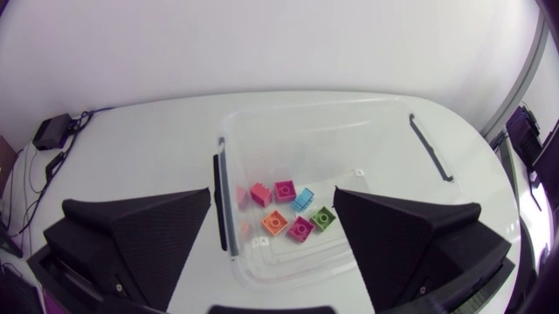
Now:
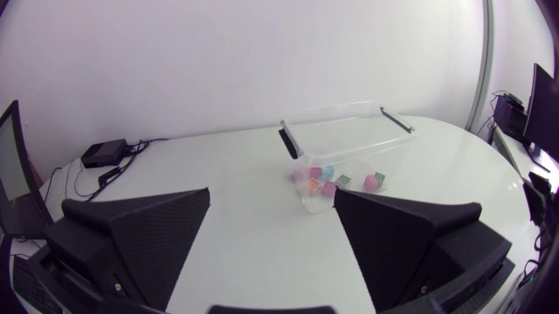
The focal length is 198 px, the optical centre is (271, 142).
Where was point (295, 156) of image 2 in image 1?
[226, 245]
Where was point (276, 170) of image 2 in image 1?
hidden
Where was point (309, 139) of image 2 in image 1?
[277, 153]
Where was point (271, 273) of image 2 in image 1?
out of view
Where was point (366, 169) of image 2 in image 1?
hidden
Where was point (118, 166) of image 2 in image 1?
[62, 150]
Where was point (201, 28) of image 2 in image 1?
out of view
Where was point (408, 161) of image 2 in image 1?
[415, 179]
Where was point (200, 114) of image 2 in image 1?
[141, 78]
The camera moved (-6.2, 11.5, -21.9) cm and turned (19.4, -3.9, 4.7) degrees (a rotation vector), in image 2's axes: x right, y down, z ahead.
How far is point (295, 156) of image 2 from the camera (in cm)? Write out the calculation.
Match in image 1: (226, 245)
Lens distortion: too large to triangulate
Estimated depth ≈ 33.7 cm
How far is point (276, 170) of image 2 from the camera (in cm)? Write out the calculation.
Match in image 1: hidden, so can't triangulate
Estimated depth ≈ 55.1 cm
